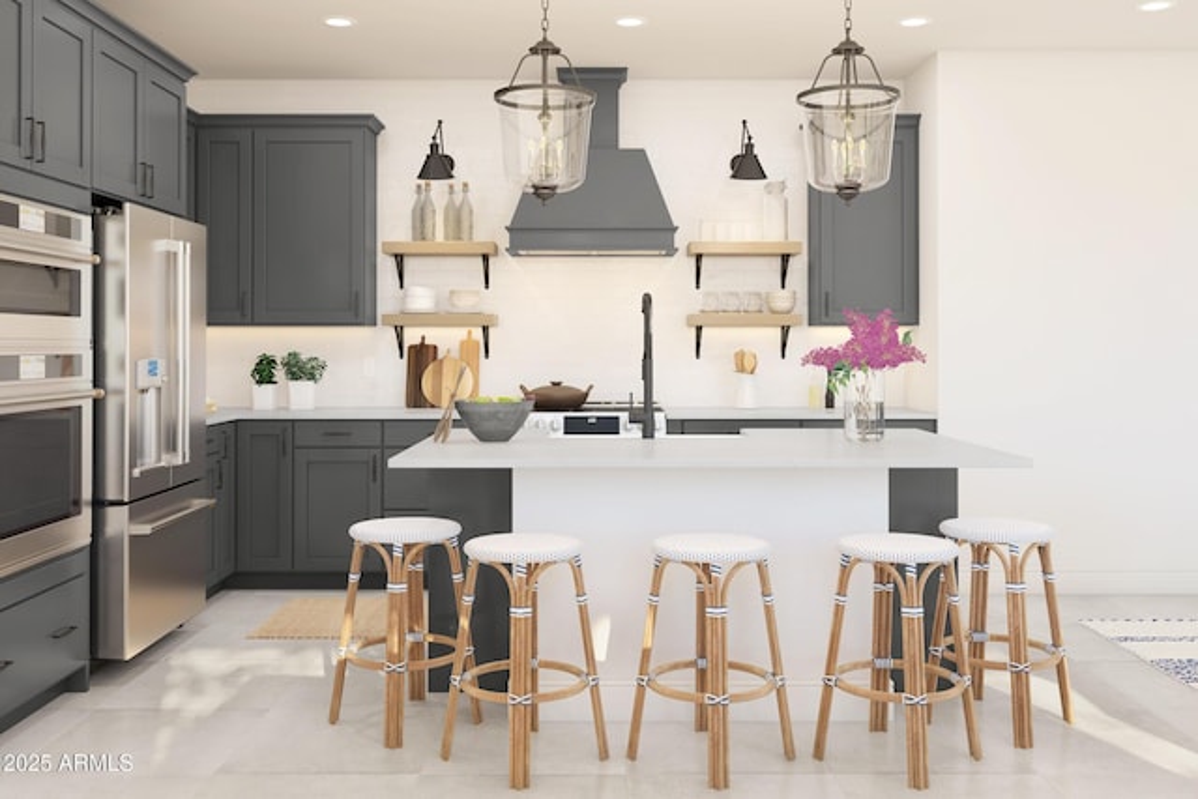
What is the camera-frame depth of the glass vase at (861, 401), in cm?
381.4
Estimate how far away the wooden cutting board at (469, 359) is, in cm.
597.3
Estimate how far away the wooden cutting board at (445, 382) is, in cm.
591.4
